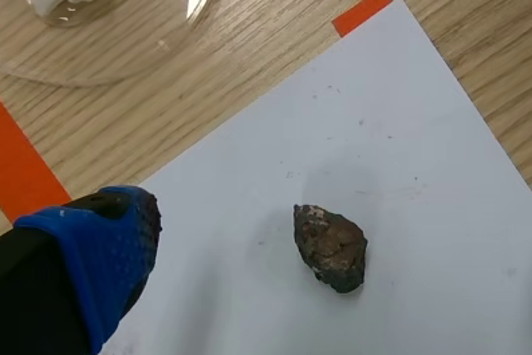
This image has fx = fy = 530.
open gripper how much for the brown mineral @ 333,244 (inches)?
0.7
what is distance of the brown mineral @ 333,244 to the camera
Answer in inches.
5.7
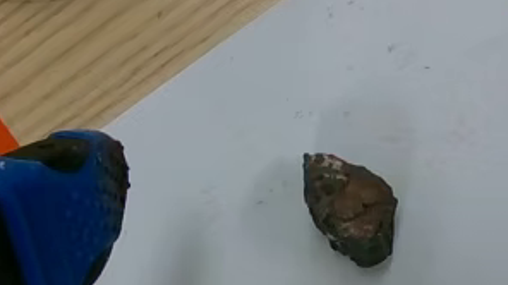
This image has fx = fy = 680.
what is distance of the brown mineral @ 354,205 to the camera
Answer in inches.
5.7
